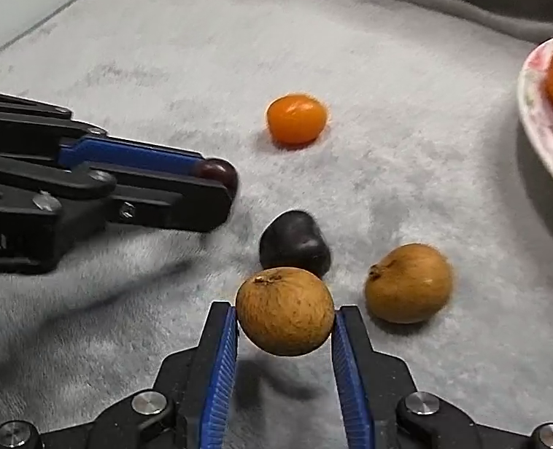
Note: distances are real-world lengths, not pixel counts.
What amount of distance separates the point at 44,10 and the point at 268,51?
0.284m

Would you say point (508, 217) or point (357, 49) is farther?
point (357, 49)

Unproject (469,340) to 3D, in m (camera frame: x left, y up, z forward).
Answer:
(-0.065, -0.040, 0.139)

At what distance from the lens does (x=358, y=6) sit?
291 mm

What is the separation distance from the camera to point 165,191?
5.63 inches

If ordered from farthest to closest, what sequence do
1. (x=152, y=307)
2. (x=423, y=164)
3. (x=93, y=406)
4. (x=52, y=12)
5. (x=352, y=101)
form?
(x=52, y=12)
(x=352, y=101)
(x=423, y=164)
(x=152, y=307)
(x=93, y=406)

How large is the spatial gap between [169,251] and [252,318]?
76mm

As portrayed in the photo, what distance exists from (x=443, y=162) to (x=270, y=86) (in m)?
0.106

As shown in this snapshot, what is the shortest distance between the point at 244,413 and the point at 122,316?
6.1cm

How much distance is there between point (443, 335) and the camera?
0.142 metres

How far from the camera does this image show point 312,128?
0.202 meters

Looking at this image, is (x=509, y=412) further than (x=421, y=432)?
Yes

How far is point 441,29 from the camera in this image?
26.2cm

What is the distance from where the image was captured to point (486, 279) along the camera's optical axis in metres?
0.152

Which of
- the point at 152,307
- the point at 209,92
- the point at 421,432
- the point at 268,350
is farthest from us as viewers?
the point at 209,92

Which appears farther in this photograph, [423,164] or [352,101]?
[352,101]

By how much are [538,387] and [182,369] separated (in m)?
0.113

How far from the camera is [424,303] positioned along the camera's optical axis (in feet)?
0.443

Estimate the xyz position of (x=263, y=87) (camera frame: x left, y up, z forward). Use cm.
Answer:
(0.7, 7.6, 24.2)

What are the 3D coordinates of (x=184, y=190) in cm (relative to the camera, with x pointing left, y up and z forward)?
(3.0, 1.1, 14.6)

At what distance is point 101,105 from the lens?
0.838ft

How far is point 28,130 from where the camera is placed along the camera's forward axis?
0.149 m

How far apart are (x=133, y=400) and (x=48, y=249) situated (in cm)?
4.5
